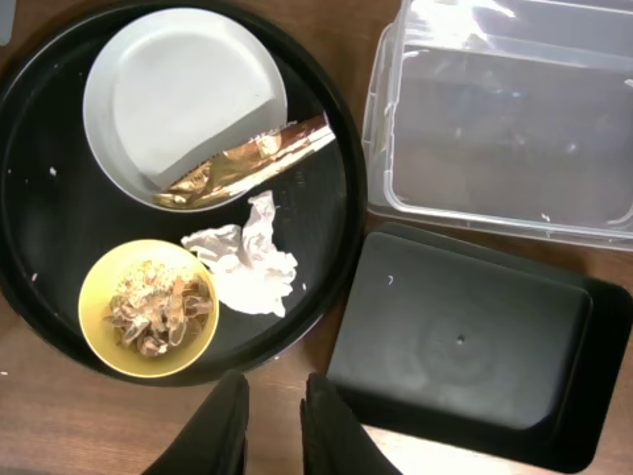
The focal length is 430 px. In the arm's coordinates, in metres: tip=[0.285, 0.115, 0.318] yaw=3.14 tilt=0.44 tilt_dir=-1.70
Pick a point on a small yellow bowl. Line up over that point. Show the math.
Small yellow bowl: at (145, 250)
Going straight down, the gripper lands at: (255, 279)
Gap right in the image ≈ -0.097 m
Gap up in the image ≈ 0.024 m
Image right, in the arm's axes = (cos(yaw), sin(yaw)) = (cos(3.14), sin(3.14)) = (-1.000, 0.002)
Image up, in the arm's axes = (-sin(yaw), cos(yaw)) = (-0.002, -1.000)
Move = gap right · image right + gap up · image up = -0.097 · (-1.000, 0.002) + 0.024 · (-0.002, -1.000) = (0.097, -0.024) m
Target = tip + move = (0.285, 0.115) + (0.097, -0.024) = (0.382, 0.091) m
Distance to move = √(0.097² + (-0.024)²) = 0.100 m
Already lined up (within 0.02 m)? 0.100 ≥ 0.02, so no
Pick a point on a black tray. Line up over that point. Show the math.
Black tray: at (54, 219)
Going straight down, the gripper lands at: (255, 279)
Gap right in the image ≈ -0.192 m
Gap up in the image ≈ 0.053 m
Image right, in the arm's axes = (cos(yaw), sin(yaw)) = (cos(3.14), sin(3.14)) = (-1.000, 0.002)
Image up, in the arm's axes = (-sin(yaw), cos(yaw)) = (-0.002, -1.000)
Move = gap right · image right + gap up · image up = -0.192 · (-1.000, 0.002) + 0.053 · (-0.002, -1.000) = (0.192, -0.053) m
Target = tip + move = (0.285, 0.115) + (0.192, -0.053) = (0.477, 0.062) m
Distance to move = √(0.192² + (-0.053)²) = 0.199 m
Already lined up (within 0.02 m)? 0.199 ≥ 0.02, so no
